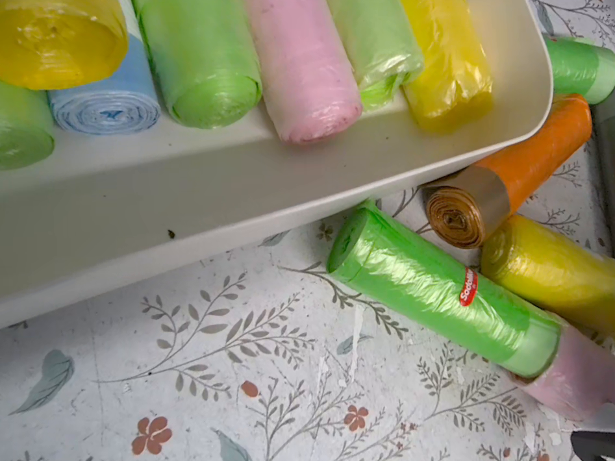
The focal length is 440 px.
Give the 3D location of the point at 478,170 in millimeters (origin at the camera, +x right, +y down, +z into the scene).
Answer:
(108, -35, 261)

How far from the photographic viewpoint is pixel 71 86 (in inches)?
7.69

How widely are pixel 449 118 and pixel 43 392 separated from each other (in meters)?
0.258

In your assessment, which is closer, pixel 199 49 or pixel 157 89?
pixel 199 49

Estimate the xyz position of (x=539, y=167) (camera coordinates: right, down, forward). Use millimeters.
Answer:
(157, -40, 277)

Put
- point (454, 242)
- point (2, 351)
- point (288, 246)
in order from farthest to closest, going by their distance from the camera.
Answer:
point (454, 242) > point (288, 246) > point (2, 351)

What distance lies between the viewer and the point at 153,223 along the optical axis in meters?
0.233

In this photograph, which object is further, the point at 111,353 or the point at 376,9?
the point at 376,9

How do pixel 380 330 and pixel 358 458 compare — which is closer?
pixel 358 458

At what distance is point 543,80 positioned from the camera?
0.249m

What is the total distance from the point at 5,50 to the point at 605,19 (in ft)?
1.605

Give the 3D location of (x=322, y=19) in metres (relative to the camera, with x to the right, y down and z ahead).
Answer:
(0.010, -0.105, 0.239)

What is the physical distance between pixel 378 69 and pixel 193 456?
0.692 feet

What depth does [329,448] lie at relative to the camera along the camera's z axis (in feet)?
0.768

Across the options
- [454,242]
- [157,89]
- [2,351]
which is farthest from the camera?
[454,242]

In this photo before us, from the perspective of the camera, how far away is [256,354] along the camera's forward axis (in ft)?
0.771

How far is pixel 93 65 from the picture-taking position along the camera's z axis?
0.188 meters

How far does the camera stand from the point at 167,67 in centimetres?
21.6

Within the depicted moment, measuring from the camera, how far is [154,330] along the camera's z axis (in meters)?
0.224

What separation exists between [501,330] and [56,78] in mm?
240

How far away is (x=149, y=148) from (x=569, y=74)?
30.3 cm

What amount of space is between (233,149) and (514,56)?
18.0 cm

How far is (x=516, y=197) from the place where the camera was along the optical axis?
266 mm
